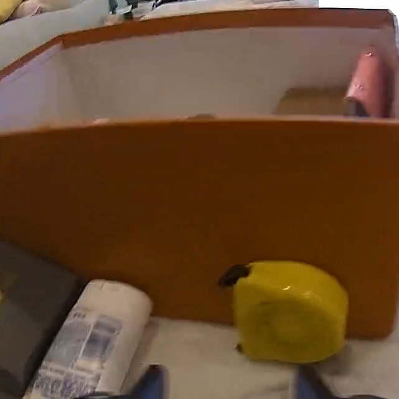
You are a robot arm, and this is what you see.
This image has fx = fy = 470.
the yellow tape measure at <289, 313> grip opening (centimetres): 5.2
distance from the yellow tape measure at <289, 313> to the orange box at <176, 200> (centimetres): 6.9
